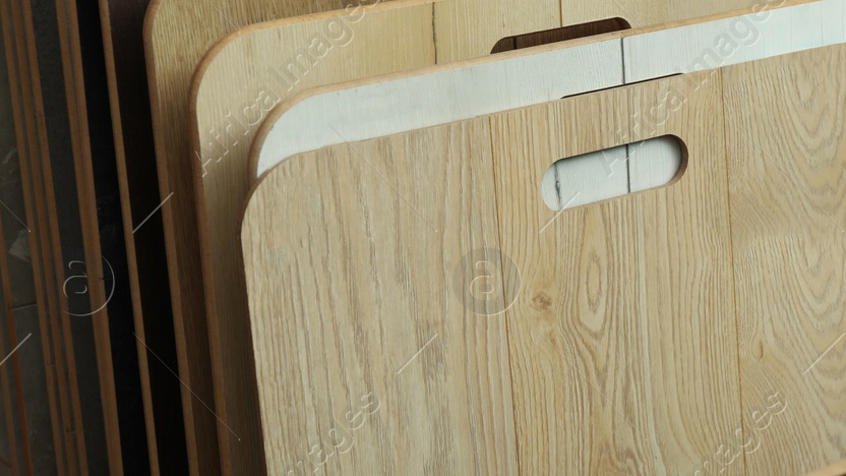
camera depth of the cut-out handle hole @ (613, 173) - 1.33 m
